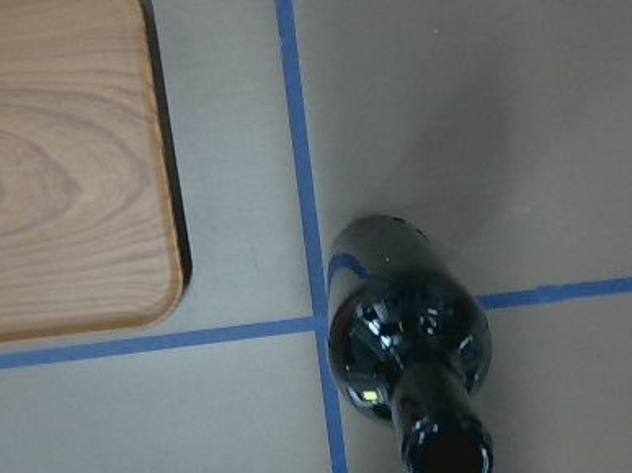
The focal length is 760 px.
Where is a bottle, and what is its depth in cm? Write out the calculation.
Position in the image: (407, 330)
Endpoints: (330, 358), (490, 356)
Size in the image = sqrt((490 - 330)**2 + (358 - 356)**2) = 160 px
Real size ~ 6.9 cm
Depth = focal length * real size / size in the image = 760 * 6.9 / 160 = 32.8 cm
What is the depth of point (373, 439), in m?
0.504
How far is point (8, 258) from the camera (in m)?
0.474
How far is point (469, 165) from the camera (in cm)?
46.5
